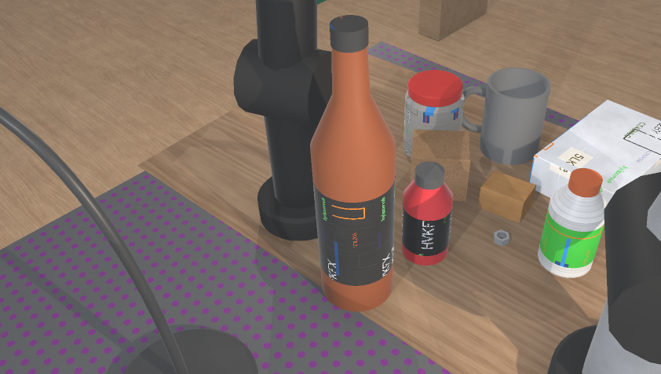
From this vantage point, how far off is the bottle at pixel (x=353, y=179) in cm? Roughly is fine.
54
Which is nearest the camera out of pixel (x=334, y=163) and the jar at pixel (x=432, y=104)?
pixel (x=334, y=163)
Measure how far pixel (x=468, y=15) and the bottle at pixel (x=353, y=179) are from each other. I need it in cm. Roughly is fine.
215
What's the depth to the box at pixel (x=444, y=153) in cm? Roughly is fine.
75
Which is nearer to us in this shot, pixel (x=620, y=266) or pixel (x=591, y=226)?
pixel (x=620, y=266)
So how far is the box at pixel (x=444, y=153) from the jar at pixel (x=432, y=104) in cm? Roughly is fine.
7
